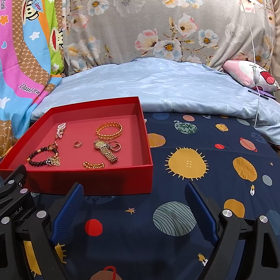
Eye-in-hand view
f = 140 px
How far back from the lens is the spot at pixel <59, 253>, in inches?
3.9 inches

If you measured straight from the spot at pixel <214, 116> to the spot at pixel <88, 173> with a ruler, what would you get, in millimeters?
358 millimeters

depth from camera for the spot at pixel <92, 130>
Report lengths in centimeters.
30.5 centimeters

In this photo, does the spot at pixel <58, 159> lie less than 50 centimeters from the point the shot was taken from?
Yes

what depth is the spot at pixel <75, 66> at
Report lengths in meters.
0.972 meters

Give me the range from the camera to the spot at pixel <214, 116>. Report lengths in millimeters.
363 millimeters

